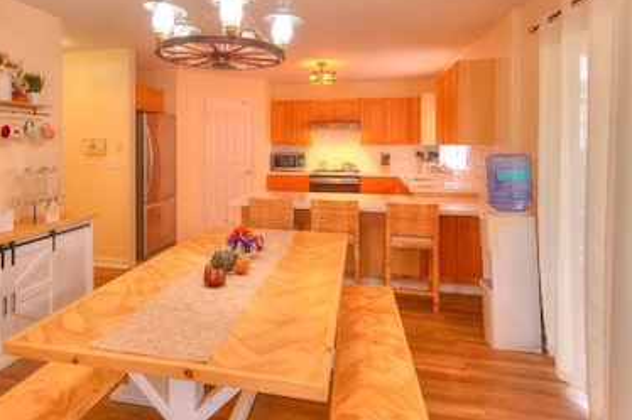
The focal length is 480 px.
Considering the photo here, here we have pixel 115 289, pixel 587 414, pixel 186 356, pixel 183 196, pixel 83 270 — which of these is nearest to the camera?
pixel 186 356

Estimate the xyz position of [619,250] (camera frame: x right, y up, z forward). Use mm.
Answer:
(1268, -174, 2211)

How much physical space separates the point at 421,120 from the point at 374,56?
73.0 inches

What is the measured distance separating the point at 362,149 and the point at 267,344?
619 centimetres

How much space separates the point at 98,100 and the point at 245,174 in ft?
8.06

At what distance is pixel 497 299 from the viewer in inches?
137

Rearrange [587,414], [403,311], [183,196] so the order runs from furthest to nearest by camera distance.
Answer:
[183,196] > [403,311] > [587,414]

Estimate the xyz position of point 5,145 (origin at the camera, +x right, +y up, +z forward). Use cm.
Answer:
(-224, 47, 318)

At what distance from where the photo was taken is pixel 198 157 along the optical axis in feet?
21.5

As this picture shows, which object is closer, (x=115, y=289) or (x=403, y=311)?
(x=115, y=289)

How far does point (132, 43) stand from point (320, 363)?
14.1ft

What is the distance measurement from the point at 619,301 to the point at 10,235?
3.21 meters

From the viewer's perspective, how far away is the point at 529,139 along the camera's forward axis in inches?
149

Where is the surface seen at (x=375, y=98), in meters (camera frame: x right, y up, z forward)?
(0.83, 1.64, 7.20)

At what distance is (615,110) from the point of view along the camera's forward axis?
2207mm

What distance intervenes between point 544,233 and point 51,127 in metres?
3.67

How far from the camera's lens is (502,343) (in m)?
3.49

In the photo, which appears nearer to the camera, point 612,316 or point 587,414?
point 612,316

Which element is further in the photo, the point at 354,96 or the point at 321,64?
the point at 354,96

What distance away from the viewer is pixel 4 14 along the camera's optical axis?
3099 millimetres

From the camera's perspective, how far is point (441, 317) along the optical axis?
4.08 metres

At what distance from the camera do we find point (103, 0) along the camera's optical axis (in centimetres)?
328

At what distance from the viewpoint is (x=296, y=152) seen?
750cm
